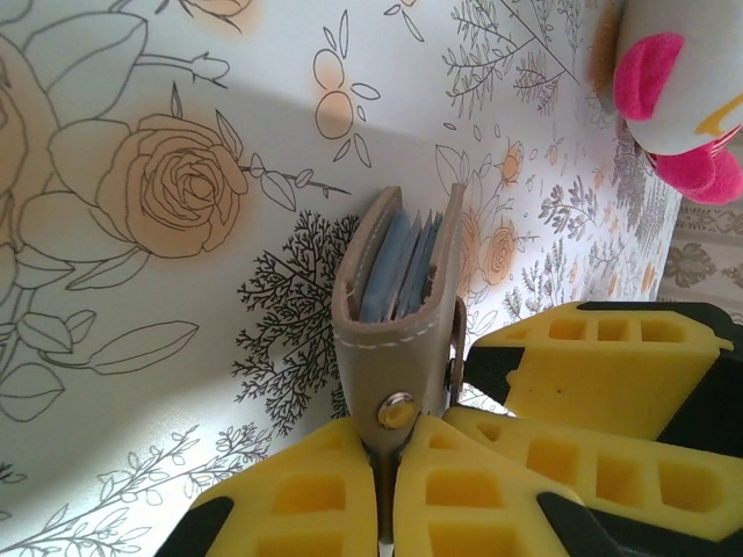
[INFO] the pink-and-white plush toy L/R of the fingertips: right
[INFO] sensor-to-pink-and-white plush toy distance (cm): 21.1
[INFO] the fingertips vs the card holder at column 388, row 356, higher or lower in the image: lower
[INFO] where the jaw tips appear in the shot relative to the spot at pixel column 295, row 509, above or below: above
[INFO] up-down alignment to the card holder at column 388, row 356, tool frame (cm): up 3.1
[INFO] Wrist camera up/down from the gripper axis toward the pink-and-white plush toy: up
